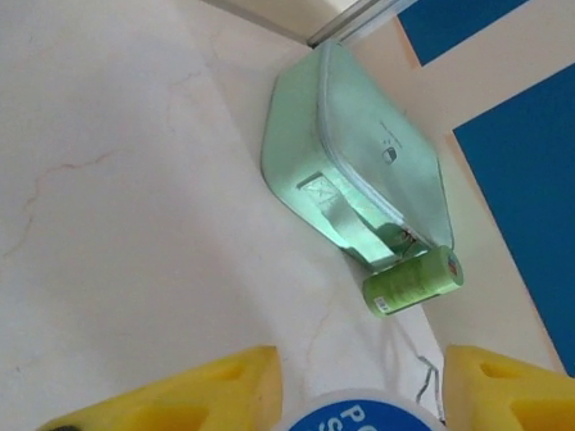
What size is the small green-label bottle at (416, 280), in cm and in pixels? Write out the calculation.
Real size: about 11.6 cm
Edge pixels: (366, 302), (459, 262)
Apparent size = sqrt((459 - 366)^2 + (302 - 262)^2) = 101 px
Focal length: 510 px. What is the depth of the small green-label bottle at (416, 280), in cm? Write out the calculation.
Depth = focal length * real size / apparent size = 510 * 11.6 / 101 = 58.6 cm
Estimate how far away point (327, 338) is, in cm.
49.7
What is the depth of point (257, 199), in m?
0.506
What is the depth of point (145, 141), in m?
0.418
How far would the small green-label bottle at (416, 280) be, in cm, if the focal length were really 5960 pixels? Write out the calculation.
Depth = focal length * real size / apparent size = 5960 * 11.6 / 101 = 684.5 cm
